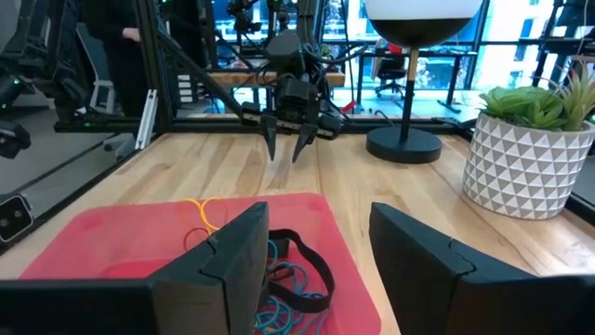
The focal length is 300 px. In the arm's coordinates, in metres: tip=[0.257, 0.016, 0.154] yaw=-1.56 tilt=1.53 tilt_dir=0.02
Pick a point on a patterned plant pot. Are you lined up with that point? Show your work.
Patterned plant pot: at (525, 161)
Spot straight below the gripper: below the image
Offset right in the image: about 0.274 m
Offset up in the image: about 0.258 m
Image right, in the arm's axes = (cos(yaw), sin(yaw)) = (cos(-1.56), sin(-1.56)) = (0.011, -1.000)
Image up, in the arm's axes = (-sin(yaw), cos(yaw)) = (1.000, 0.011)
Move = offset right * image right + offset up * image up = 0.274 * (0.011, -1.000) + 0.258 * (1.000, 0.011) = (0.261, -0.271) m
Goal = tip + move = (0.257, 0.016) + (0.261, -0.271) = (0.518, -0.255) m
Distance to move = sqrt(0.261^2 + (-0.271)^2) = 0.376 m
Lined up (within 0.02 m)? 0.376 >= 0.02, so no
